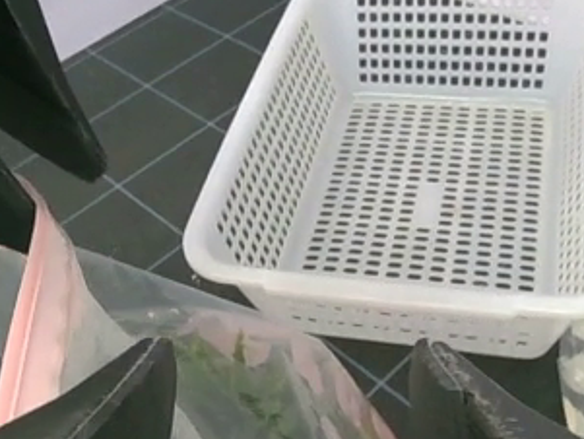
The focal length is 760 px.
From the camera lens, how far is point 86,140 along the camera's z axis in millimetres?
245

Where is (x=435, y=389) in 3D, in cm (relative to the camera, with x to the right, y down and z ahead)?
(2.5, 3.0, 13.0)

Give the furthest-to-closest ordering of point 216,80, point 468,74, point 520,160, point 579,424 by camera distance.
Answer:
point 216,80 → point 468,74 → point 520,160 → point 579,424

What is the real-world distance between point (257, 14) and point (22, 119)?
2.111ft

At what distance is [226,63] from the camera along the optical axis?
79.3 centimetres

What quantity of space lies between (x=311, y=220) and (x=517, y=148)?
0.183m

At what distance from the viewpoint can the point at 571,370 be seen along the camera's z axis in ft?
1.554

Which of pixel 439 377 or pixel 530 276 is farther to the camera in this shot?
pixel 530 276

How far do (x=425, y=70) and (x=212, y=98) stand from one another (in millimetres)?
210

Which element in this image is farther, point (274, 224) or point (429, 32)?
point (429, 32)

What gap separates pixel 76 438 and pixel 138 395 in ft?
0.080

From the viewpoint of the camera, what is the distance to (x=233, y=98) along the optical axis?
2.459 ft

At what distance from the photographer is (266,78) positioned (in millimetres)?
579

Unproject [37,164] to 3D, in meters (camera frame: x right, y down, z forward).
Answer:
(-0.238, -0.051, 0.718)

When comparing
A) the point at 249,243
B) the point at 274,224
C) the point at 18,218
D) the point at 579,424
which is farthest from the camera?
the point at 274,224

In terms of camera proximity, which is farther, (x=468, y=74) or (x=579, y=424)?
(x=468, y=74)

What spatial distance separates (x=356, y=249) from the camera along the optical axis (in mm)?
578

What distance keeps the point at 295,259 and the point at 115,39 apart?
16.24 inches

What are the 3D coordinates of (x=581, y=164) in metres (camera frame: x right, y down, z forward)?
(0.206, -0.039, 0.539)

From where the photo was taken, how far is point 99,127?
74.7 cm

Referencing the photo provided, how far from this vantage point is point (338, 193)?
0.624m

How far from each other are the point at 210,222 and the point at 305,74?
0.207 metres

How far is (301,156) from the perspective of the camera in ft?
2.042
